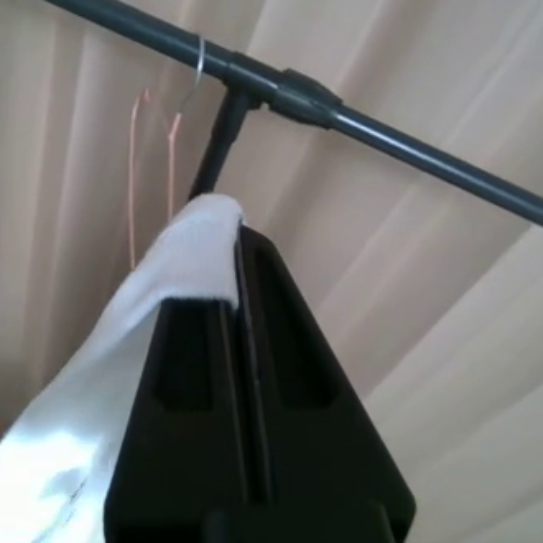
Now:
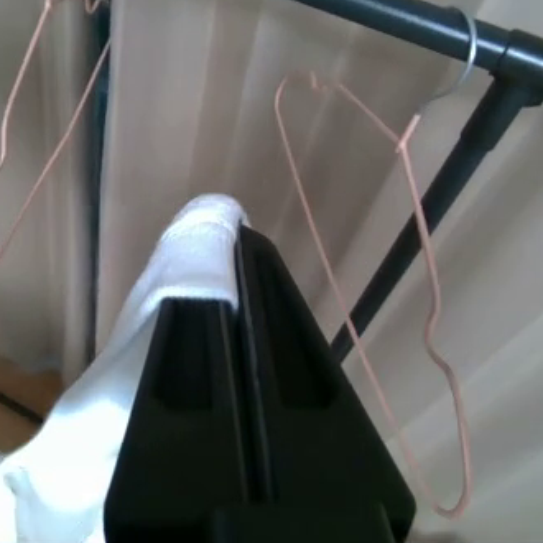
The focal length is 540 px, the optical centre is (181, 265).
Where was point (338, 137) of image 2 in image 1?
[161, 144]
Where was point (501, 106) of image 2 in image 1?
[234, 108]
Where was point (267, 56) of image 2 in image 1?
[95, 70]
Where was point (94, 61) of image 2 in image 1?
out of view
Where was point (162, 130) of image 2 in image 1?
[10, 134]
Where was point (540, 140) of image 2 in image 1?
[316, 153]
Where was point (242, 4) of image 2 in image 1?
[74, 23]
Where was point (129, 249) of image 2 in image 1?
out of view
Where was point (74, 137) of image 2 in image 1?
out of view
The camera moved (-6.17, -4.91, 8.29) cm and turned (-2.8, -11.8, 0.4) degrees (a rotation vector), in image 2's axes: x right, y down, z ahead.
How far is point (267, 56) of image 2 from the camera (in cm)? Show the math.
In image 1: (95, 70)
Lens distortion: small
Corrected for the turn = (95, 70) rotated by (2.8, 11.8, -0.4) degrees = (205, 42)
Parallax in x = 205 - 267 = -62 px
Pixels from centre = 205 - 181 = 24 px
Depth = (focal length * move right - pixels from centre * move ahead) / parallax = (540 * (-6.17) - 24 * 8.29) / (-62) = (-3331.8 - 198.96) / (-62) = -3530.76 / (-62) = 56.9 cm
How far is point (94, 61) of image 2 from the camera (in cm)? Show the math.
In image 1: out of view, so can't triangulate
Depth by eye ~ 69.5 cm
